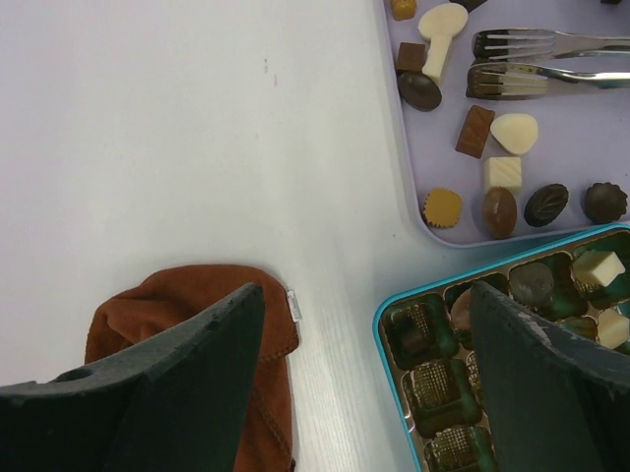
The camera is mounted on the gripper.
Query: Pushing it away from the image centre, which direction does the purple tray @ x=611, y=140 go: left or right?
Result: Right.
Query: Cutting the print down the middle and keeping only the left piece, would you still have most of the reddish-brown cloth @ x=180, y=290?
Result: Yes.
